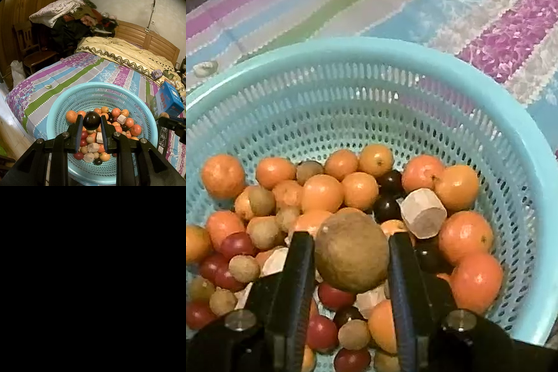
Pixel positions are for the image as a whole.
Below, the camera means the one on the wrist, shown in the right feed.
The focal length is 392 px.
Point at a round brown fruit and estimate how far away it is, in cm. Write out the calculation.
Location: (352, 259)
Edges: (351, 208), (351, 295)
Apparent size = 295 - 208 = 87 px
Real size ≈ 2.6 cm
Depth = focal length × real size / apparent size = 392 × 2.6 / 87 = 11.7 cm
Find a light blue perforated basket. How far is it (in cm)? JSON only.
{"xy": [288, 105], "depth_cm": 37.9}
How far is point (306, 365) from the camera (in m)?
0.265
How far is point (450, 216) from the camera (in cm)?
29.5
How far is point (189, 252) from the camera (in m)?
0.313
